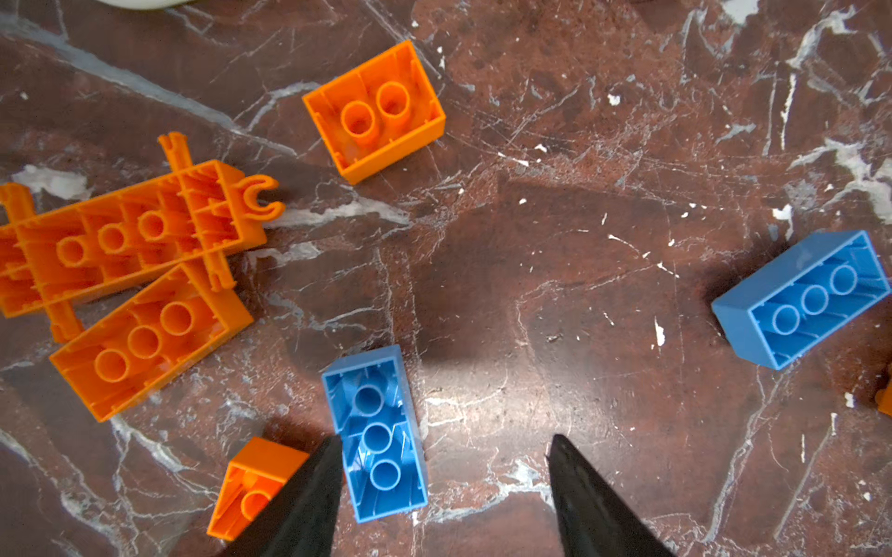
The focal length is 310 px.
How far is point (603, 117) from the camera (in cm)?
15.4
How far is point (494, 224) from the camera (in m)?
0.154
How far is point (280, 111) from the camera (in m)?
0.144
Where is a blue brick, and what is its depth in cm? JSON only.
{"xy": [367, 385], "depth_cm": 13.3}
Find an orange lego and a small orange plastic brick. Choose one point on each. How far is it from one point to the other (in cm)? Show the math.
Orange lego: at (178, 320), depth ≈ 13.0 cm
Small orange plastic brick: at (376, 113), depth ≈ 13.2 cm
Offset in the image plane ≈ 11.6 cm
Depth offset = 13.2 - 13.0 = 0.2 cm
Straight-line distance = √(offset in the image plane² + depth offset²) = √(11.6² + 0.2²) = 11.6 cm
